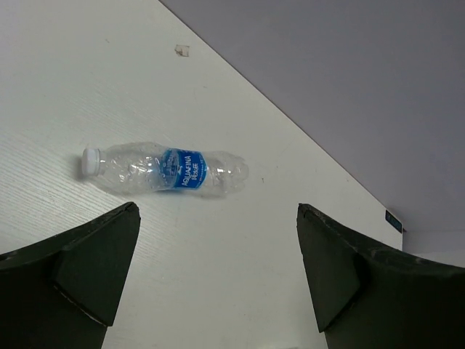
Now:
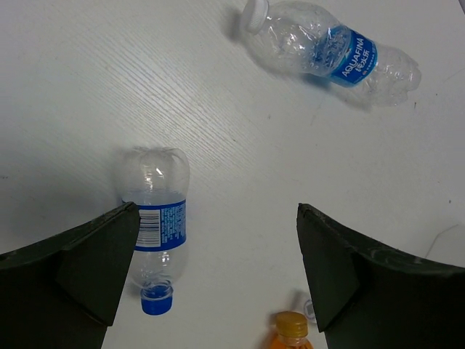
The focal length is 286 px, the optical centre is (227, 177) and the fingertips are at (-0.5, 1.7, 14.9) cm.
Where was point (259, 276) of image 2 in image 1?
out of view
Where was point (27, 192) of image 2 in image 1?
out of view
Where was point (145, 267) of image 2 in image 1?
out of view
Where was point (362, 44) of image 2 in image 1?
[190, 160]
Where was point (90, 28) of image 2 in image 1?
out of view
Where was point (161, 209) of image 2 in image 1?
out of view
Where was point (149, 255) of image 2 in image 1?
out of view
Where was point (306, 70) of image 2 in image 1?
[153, 189]
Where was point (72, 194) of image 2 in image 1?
out of view
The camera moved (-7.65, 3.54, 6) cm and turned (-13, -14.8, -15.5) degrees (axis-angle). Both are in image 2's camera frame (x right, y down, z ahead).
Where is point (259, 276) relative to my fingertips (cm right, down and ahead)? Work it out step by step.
Match in image 1: out of view, so can't triangulate
Depth by eye ≈ 36.4 cm
Right of the camera = (x − centre x) × depth / focal length = (259 − 227) × 36.4 / 286 = 4.1 cm
Down from the camera = (y − centre y) × depth / focal length = (276 − 177) × 36.4 / 286 = 12.6 cm
Offset = (right, down, depth) − fingertips = (4.1, 12.6, 36.4) − (-0.5, 1.7, 14.9) = (4.6, 10.9, 21.5) cm
Would the fingertips close on that exact spot? no
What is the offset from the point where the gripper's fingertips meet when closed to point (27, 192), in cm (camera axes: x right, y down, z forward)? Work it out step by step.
Match in image 1: out of view, so can't triangulate
Depth by eye ≈ 25.0 cm
Right of the camera ≈ -17.7 cm
Down from the camera ≈ 1.3 cm
Offset = (right, down, depth) − fingertips = (-17.7, 1.3, 25.0) − (-0.5, 1.7, 14.9) = (-17.2, -0.4, 10.1) cm
Would the fingertips close on that exact spot? no
